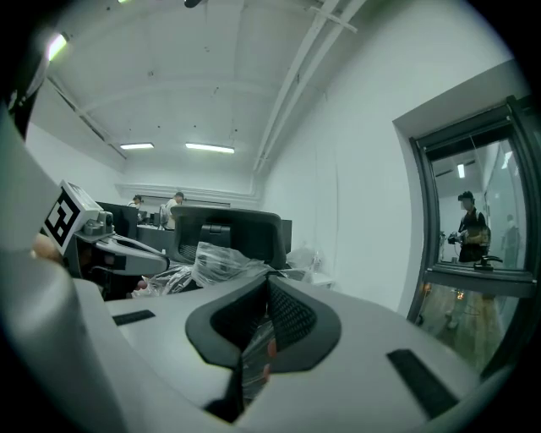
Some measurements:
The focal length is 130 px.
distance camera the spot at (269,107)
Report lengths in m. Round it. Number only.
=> 2.1
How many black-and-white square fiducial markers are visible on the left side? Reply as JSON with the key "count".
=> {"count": 1}
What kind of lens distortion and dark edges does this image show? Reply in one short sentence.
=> The image has a strong fisheye distortion with dark, rounded corners.
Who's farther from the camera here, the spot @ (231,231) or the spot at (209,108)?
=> spot at (209,108)
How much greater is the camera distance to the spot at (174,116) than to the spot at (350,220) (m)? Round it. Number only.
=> 1.2
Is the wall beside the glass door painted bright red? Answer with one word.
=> No
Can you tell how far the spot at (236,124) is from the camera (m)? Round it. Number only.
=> 2.6
